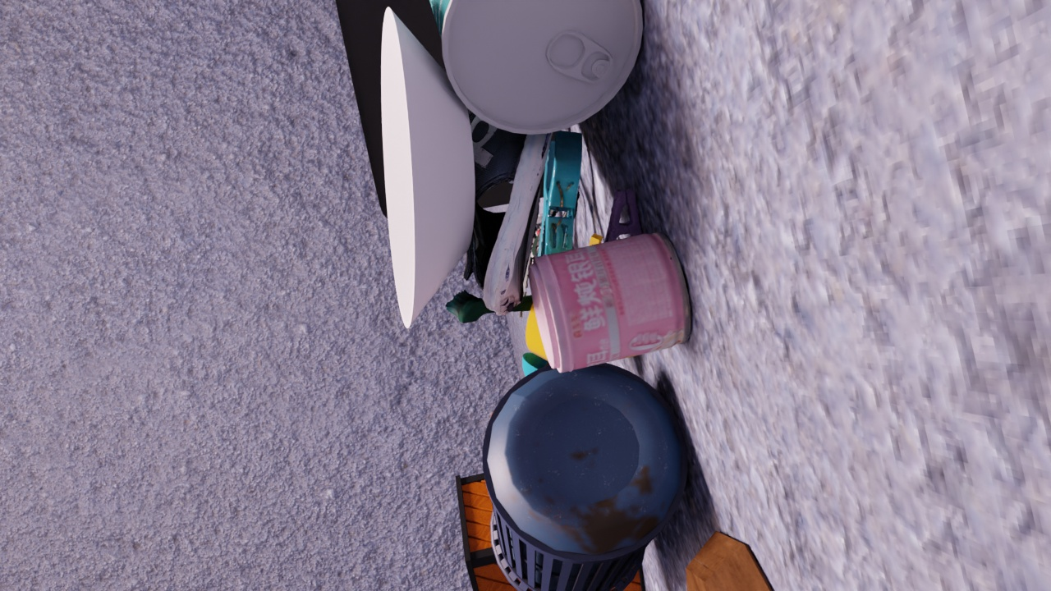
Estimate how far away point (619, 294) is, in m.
0.389
